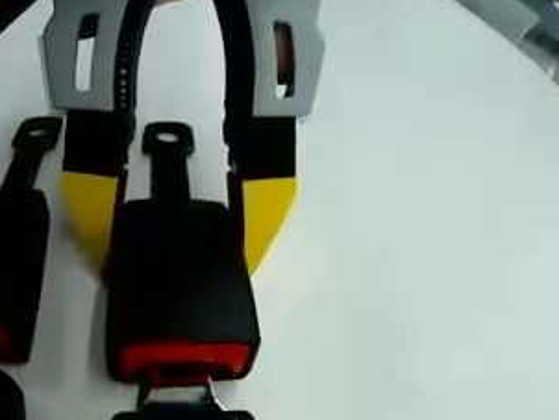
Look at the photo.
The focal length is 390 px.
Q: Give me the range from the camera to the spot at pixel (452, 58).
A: 55.5 centimetres
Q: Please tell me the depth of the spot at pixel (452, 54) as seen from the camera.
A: 57.2 centimetres
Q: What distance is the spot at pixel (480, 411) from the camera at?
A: 16.7 centimetres
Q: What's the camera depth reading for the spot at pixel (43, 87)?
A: 24.2 centimetres
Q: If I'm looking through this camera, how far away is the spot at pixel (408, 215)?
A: 24.4 centimetres
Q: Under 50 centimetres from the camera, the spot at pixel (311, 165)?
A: yes
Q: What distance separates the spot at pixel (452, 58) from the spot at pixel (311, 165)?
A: 46.1 centimetres
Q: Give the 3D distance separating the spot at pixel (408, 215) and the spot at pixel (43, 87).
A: 26.6 centimetres
